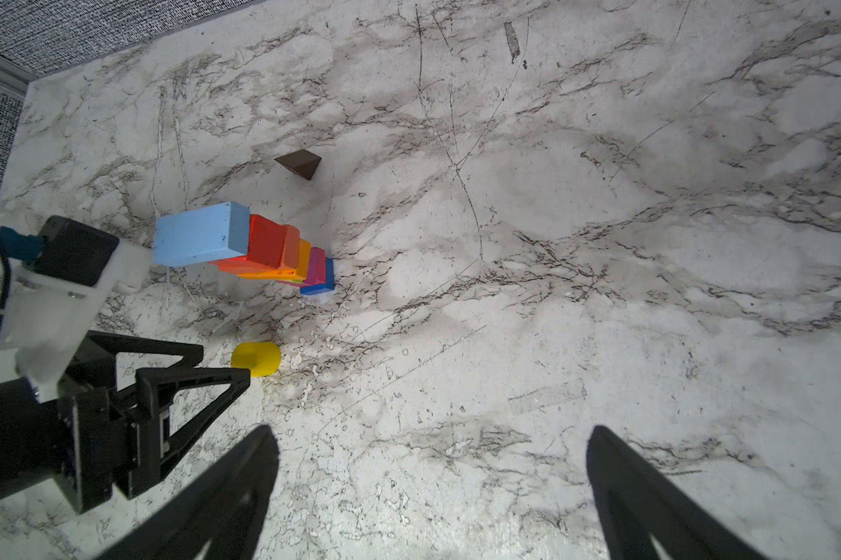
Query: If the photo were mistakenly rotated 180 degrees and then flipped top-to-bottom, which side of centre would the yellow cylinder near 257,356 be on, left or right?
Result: right
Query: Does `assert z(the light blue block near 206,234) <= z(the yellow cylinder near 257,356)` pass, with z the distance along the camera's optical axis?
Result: yes
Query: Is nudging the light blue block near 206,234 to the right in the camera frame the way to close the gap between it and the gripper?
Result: yes
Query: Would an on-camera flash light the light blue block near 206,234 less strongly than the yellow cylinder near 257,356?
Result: no
